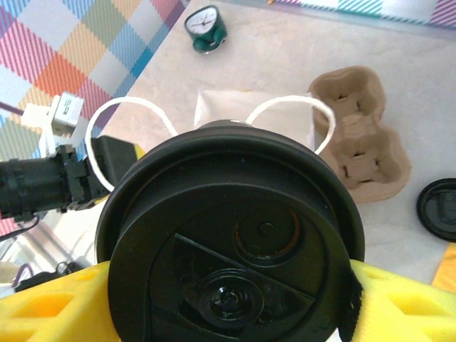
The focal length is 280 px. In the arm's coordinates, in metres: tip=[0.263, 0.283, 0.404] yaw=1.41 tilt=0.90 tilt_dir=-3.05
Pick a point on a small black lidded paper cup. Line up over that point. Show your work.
Small black lidded paper cup: at (231, 236)
Going straight down, the gripper lands at: (229, 277)
Offset right in the picture ≈ 0.008 m
Offset up in the picture ≈ 0.009 m
Picture right, in the arm's axes = (cos(yaw), sin(yaw)) = (cos(1.41), sin(1.41)) = (0.160, 0.987)
Picture up, in the arm's axes = (-sin(yaw), cos(yaw)) = (-0.987, 0.160)
Move = offset right × picture right + offset up × picture up = 0.008 × (0.160, 0.987) + 0.009 × (-0.987, 0.160) = (-0.008, 0.009) m
Goal = tip + move = (0.263, 0.283) + (-0.008, 0.009) = (0.255, 0.292) m
Distance to move = √((-0.008)² + 0.009²) = 0.012 m
Lined up already (within 0.02 m)? 0.012 < 0.02, so yes
